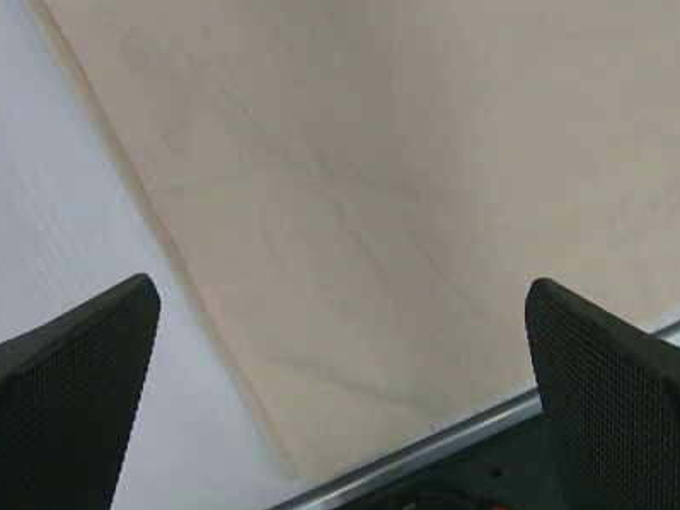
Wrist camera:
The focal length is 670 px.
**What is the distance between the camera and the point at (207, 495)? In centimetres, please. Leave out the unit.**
35.0

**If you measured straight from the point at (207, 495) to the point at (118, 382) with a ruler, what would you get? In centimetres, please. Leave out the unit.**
24.4

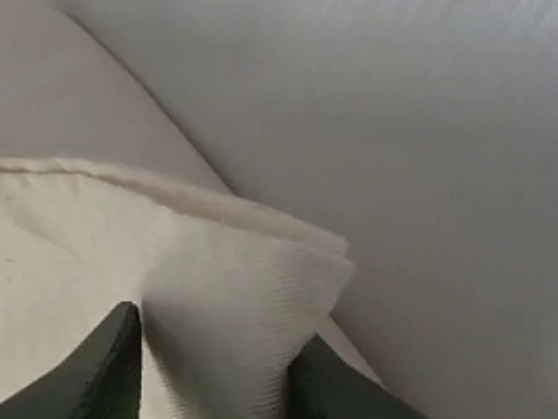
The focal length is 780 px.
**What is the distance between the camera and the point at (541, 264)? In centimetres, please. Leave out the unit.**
14.9

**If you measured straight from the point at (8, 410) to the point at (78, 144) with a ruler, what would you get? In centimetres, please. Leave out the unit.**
12.2

